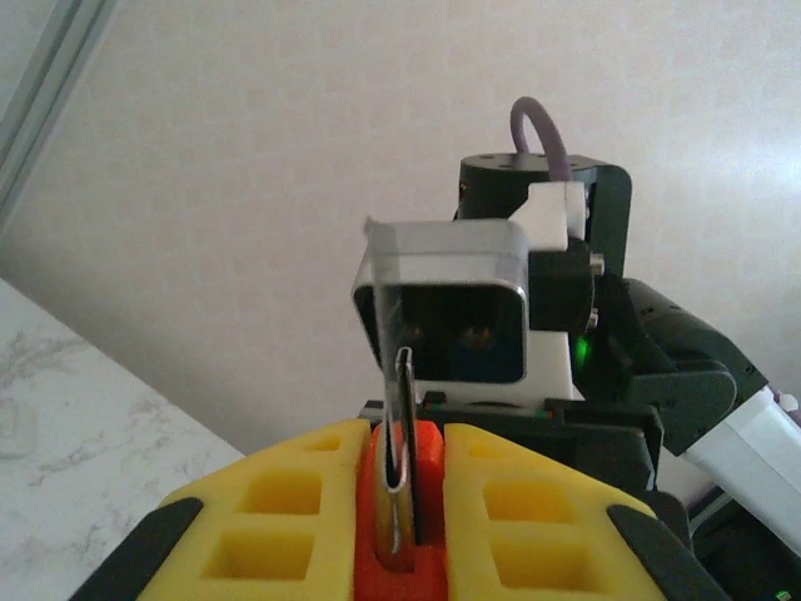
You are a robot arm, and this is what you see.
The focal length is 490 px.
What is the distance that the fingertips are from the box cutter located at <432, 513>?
Looks like 0.024m.
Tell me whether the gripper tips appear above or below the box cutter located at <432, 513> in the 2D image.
In the 2D image, the gripper tips are above the box cutter located at <432, 513>.
